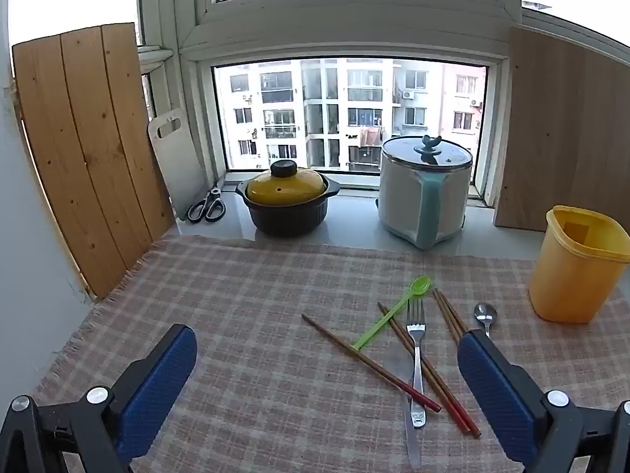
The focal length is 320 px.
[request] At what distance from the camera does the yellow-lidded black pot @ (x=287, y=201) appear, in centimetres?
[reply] 53.6
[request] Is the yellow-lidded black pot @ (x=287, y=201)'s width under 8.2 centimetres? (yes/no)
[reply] No
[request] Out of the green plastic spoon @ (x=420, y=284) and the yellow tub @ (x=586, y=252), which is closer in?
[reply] yellow tub
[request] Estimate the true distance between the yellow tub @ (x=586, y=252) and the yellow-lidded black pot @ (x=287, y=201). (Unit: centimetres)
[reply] 46.4
